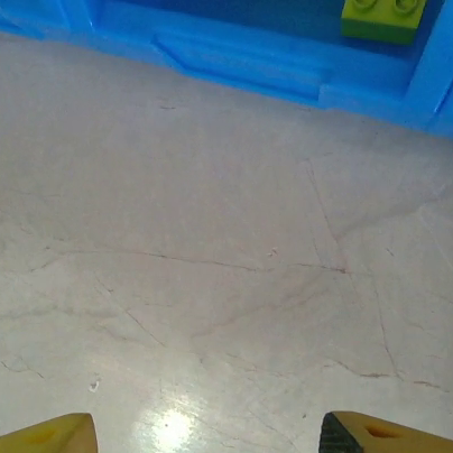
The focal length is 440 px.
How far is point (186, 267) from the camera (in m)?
0.242
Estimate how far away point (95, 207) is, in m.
0.256
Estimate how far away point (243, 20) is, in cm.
21.7
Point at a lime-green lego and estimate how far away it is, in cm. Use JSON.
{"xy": [390, 21], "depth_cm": 18.1}
